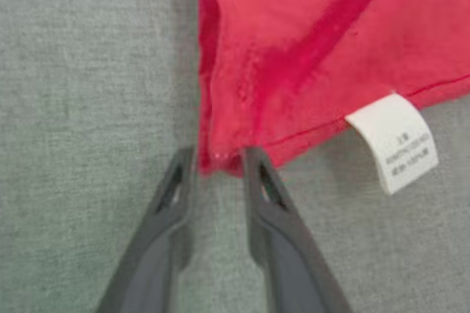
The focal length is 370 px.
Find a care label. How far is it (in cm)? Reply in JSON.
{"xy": [386, 121], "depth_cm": 11.6}
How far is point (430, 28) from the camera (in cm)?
15.4
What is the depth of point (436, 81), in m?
0.146
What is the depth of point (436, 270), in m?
0.133
